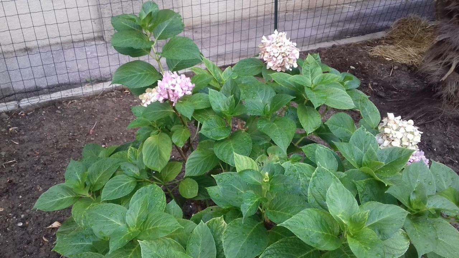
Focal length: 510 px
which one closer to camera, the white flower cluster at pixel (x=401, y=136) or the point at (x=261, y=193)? The point at (x=261, y=193) is closer.
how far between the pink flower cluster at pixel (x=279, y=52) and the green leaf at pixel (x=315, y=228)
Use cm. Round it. Close to 69 centimetres.
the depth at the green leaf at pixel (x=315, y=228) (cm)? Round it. 104 centimetres or so.
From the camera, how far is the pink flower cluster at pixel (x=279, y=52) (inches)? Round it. It's 62 inches away.
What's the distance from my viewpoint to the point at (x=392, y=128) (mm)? Roughly 1429 millimetres from the viewpoint.
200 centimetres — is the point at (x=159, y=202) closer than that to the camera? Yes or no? yes
